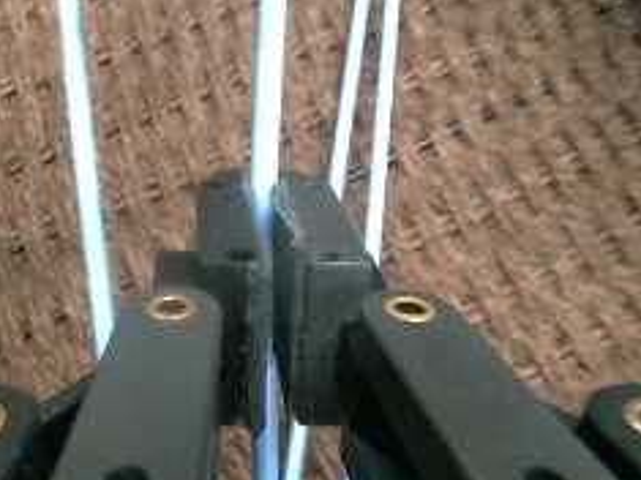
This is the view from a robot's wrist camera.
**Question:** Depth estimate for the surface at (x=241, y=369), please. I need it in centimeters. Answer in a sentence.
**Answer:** From the viewpoint of this photo, the surface at (x=241, y=369) is 9.0 cm away.

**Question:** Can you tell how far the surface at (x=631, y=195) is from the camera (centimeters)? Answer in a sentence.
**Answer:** In this image, the depth of the surface at (x=631, y=195) is roughly 20.8 cm.

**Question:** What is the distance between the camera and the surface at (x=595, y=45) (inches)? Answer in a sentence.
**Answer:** From the viewpoint of this photo, the surface at (x=595, y=45) is 8.8 in away.

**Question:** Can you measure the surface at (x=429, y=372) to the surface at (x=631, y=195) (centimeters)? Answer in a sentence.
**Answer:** The distance of the surface at (x=429, y=372) from the surface at (x=631, y=195) is about 16.5 cm.

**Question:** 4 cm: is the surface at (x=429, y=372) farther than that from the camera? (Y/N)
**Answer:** Y

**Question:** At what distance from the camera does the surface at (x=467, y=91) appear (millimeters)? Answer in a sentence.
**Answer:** From the viewpoint of this photo, the surface at (x=467, y=91) is 210 mm away.

